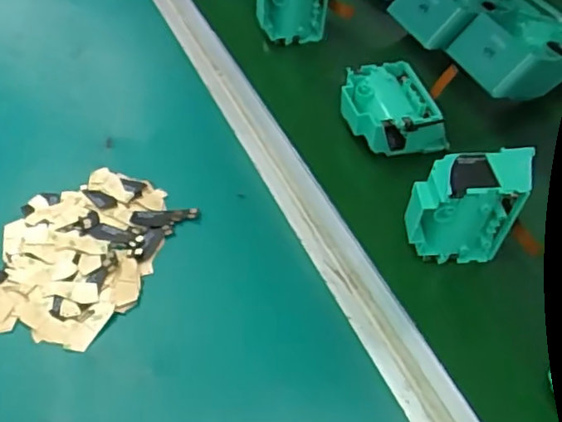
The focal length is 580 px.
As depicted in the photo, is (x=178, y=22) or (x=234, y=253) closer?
(x=234, y=253)

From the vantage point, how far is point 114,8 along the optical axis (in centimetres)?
58.9

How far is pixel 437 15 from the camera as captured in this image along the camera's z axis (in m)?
0.56

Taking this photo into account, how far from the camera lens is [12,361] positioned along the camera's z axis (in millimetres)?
338

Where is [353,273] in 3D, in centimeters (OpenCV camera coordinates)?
(4.9, 4.3, 39.5)

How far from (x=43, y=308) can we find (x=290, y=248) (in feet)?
0.54

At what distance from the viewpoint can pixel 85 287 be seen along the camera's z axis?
36.6cm

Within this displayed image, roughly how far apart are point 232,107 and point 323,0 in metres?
0.15

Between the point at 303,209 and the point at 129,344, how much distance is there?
0.16 meters

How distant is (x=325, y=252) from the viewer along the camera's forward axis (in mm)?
405

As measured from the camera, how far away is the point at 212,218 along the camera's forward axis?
0.42m

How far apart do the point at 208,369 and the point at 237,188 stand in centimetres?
15.0

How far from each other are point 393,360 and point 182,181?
0.21m

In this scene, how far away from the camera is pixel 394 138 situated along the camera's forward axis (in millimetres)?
456

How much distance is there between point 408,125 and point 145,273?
0.23 m

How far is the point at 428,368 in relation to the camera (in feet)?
1.15

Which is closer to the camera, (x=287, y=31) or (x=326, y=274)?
(x=326, y=274)

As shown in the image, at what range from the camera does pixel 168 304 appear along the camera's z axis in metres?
0.37

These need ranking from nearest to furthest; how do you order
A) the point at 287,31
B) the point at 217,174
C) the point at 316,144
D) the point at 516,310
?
the point at 516,310 < the point at 217,174 < the point at 316,144 < the point at 287,31

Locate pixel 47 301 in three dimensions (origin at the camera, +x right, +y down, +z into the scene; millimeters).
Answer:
(-144, 56, 359)

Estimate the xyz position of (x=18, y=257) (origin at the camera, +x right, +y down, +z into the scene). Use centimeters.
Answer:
(-17.3, 3.1, 38.2)

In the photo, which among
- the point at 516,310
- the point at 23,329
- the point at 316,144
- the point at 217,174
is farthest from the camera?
the point at 316,144

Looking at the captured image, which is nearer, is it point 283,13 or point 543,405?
point 543,405
